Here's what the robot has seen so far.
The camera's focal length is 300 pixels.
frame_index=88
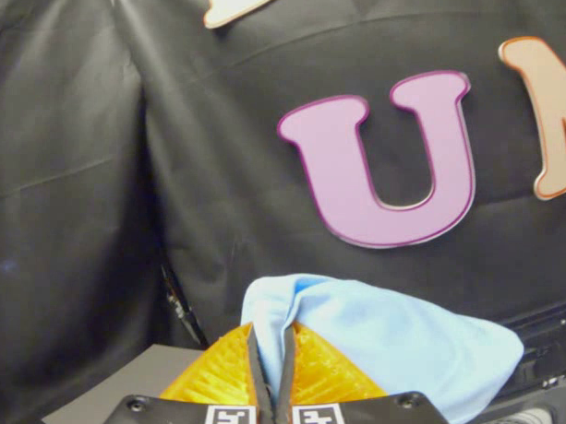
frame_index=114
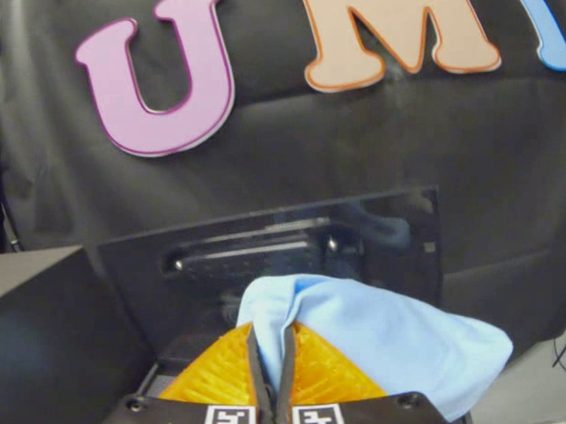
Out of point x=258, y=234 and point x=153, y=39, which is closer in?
point x=258, y=234
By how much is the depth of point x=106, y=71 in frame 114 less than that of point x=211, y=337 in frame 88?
23.3 cm
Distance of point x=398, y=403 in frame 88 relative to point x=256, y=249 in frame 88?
50.9 cm
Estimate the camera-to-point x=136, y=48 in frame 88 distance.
55.0 cm
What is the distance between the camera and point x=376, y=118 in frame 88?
44.5 cm
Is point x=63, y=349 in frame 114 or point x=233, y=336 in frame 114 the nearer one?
point x=233, y=336 in frame 114
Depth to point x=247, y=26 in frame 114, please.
35.6 cm
